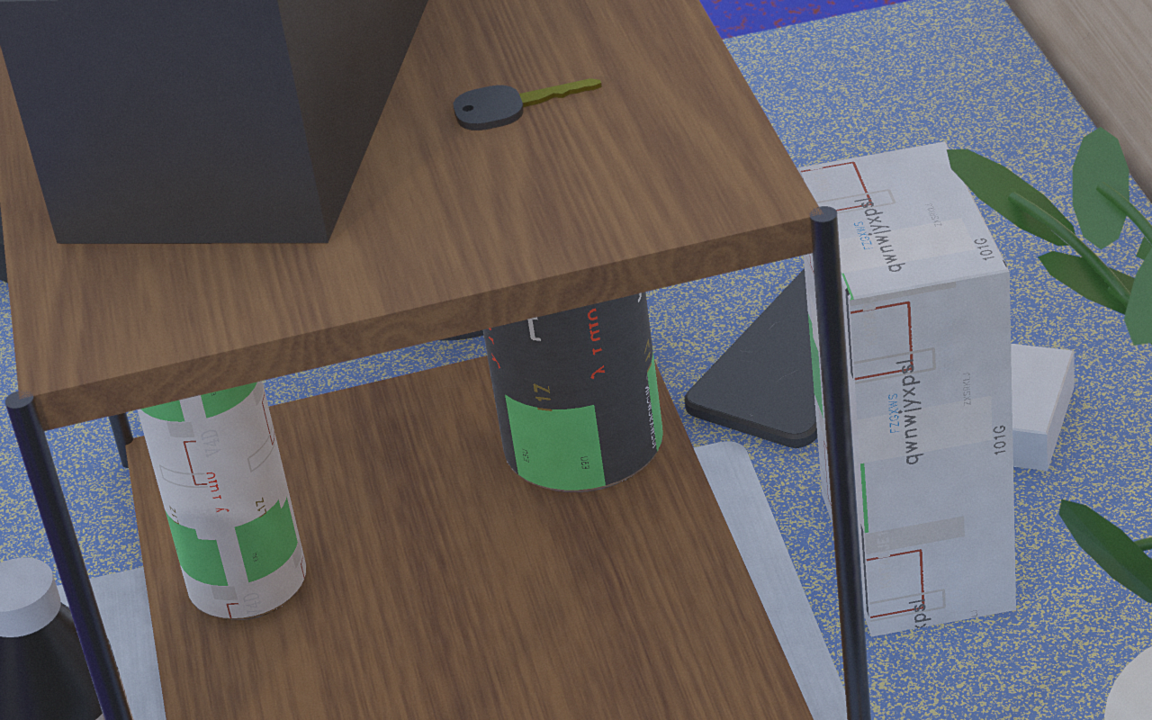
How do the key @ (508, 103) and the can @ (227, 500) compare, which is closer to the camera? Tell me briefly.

the key

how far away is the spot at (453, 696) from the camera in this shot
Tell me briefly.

Roughly 107.8 cm from the viewpoint.

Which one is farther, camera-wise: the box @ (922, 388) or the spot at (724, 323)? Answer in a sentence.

The spot at (724, 323) sits farther back.

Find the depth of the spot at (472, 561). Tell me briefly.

Maybe 114.5 cm.

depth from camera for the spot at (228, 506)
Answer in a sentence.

It's about 108.8 cm away.

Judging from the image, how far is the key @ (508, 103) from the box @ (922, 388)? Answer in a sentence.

My estimate is 23.1 cm.

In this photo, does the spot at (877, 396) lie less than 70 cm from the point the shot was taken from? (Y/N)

N

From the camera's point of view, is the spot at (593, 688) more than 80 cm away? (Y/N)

Y

